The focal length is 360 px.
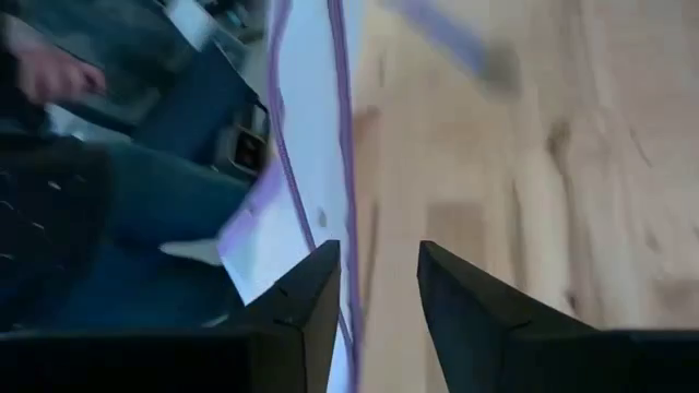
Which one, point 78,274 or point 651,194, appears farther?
point 78,274

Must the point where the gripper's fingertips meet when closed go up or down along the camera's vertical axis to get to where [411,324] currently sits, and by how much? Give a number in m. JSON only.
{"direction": "down", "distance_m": 0.077}

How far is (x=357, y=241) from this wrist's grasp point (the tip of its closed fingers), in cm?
20.3

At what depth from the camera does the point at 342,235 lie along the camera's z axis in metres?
0.32

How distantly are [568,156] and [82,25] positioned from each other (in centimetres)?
156.1

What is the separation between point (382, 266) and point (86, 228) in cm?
59.2

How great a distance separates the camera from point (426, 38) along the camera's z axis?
1.112ft

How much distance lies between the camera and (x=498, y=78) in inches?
11.39

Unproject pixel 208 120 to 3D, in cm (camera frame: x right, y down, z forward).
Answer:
(-44.5, -24.3, 111.4)

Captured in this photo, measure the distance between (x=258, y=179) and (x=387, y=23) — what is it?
216 mm

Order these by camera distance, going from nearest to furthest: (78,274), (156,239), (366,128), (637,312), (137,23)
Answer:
1. (637,312)
2. (366,128)
3. (78,274)
4. (156,239)
5. (137,23)

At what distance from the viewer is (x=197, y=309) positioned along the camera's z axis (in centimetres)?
80.6

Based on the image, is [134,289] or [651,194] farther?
[134,289]

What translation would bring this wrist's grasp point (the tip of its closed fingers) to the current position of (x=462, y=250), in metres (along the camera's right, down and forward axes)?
(0.074, 0.021, 0.153)

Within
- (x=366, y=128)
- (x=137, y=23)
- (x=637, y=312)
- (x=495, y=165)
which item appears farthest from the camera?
(x=137, y=23)

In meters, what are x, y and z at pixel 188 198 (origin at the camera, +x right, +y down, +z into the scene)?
(-0.359, 0.002, 0.788)

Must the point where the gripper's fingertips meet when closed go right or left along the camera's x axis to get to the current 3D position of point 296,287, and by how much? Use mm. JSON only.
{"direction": "left", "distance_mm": 21}

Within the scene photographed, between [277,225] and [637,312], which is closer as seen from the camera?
[637,312]

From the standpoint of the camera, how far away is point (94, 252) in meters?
0.63

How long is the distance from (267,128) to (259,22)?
1.80 meters

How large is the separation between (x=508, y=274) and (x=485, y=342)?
0.651 feet

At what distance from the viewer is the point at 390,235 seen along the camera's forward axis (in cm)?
29.6

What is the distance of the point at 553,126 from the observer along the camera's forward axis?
0.840 feet

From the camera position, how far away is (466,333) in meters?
0.07

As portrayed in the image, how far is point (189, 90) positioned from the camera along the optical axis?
1.22 m

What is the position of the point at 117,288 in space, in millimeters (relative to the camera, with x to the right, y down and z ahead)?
(-443, 176, 670)

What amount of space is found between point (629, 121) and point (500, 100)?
8.6cm
